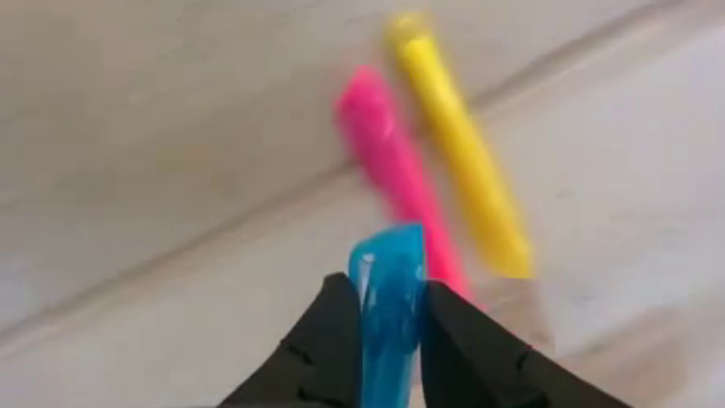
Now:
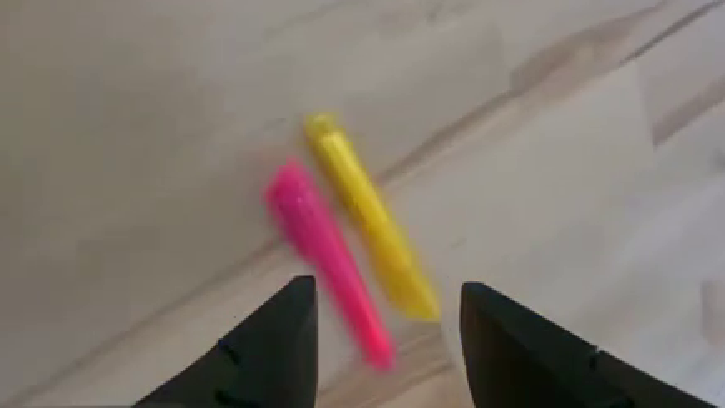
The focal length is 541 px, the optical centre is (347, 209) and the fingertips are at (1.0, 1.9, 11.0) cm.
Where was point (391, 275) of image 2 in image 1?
[479, 220]
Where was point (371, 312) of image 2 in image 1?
[453, 261]
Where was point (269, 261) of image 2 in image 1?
[336, 187]
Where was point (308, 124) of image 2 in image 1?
[391, 27]
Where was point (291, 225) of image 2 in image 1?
[364, 148]
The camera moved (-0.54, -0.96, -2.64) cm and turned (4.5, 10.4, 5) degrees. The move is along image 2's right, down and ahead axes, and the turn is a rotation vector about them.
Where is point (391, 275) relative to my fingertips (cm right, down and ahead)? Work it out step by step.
In image 1: (479, 220)
Lens distortion: small
Corrected for the turn = (479, 220) rotated by (-4.5, -10.4, -5) degrees = (381, 255)
Parallax in y = 255 - 275 = -20 px
Pixels from centre = 255 - 209 = 46 px
Depth = (focal length * move down - pixels from centre * move ahead) / parallax = (541 * (-0.96) - 46 * (-2.64)) / (-20) = (-519.36 - (-121.44)) / (-20) = -397.92 / (-20) = 19.9 cm
Right of the camera = (x - centre x) * depth / focal length = (391 - 347) * 19.9 / 541 = 1.6 cm
Down from the camera = (y - centre y) * depth / focal length = (275 - 209) * 19.9 / 541 = 2.4 cm
From the fingertips = (right, down, depth) - fingertips = (1.6, 2.4, 19.9) - (1.0, 1.9, 11.0) = (0.6, 0.5, 8.9) cm
Between the fingers? no
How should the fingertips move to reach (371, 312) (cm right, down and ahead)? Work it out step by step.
In image 1: (453, 261)
Lens distortion: small
Corrected for the turn = (453, 261) rotated by (-4.5, -10.4, -5) degrees = (360, 298)
Parallax in y = 298 - 312 = -14 px
Pixels from centre = 298 - 209 = 89 px
Depth = (focal length * move down - pixels from centre * move ahead) / parallax = (541 * (-0.96) - 89 * (-2.64)) / (-14) = (-519.36 - (-234.96)) / (-14) = -284.4 / (-14) = 20.3 cm
Right of the camera = (x - centre x) * depth / focal length = (371 - 347) * 20.3 / 541 = 0.9 cm
Down from the camera = (y - centre y) * depth / focal length = (312 - 209) * 20.3 / 541 = 3.9 cm
From the fingertips = (right, down, depth) - fingertips = (0.9, 3.9, 20.3) - (1.0, 1.9, 11.0) = (-0.1, 2.0, 9.3) cm
Between the fingers? no
